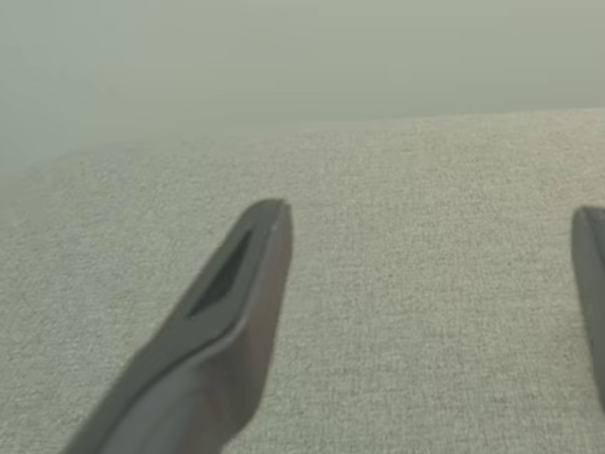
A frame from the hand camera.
In this image, the depth of the surface at 176,276 is roughly 370 mm.
The estimated distance from the surface at 176,276 to the surface at 137,451 is 304 mm.
In this image, the depth of the surface at 137,451 is roughly 70 mm.
The camera sees the surface at 349,101 at a depth of 895 mm.
The surface at 451,322 lies at a distance from the surface at 374,418 of about 59 mm.
